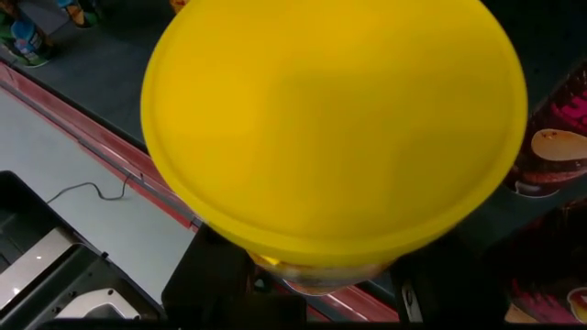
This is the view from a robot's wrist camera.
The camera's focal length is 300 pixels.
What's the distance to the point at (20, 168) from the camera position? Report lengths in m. 1.551 meters
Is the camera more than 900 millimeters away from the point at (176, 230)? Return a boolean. true
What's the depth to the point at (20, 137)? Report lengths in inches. 64.8 inches
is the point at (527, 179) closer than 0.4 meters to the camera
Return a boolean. true
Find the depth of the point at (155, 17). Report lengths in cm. 56.5 centimeters
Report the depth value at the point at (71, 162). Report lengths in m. 1.532 meters
